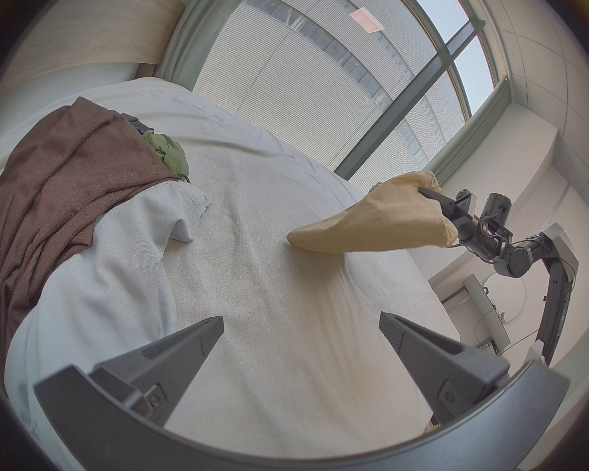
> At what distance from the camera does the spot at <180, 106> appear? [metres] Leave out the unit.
0.454
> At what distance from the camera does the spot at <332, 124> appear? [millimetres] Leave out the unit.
1154
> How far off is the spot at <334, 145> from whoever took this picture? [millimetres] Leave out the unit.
1286
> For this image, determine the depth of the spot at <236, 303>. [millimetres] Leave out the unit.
186
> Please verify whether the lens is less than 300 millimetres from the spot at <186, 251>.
Yep
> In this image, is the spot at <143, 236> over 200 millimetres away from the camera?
Nope
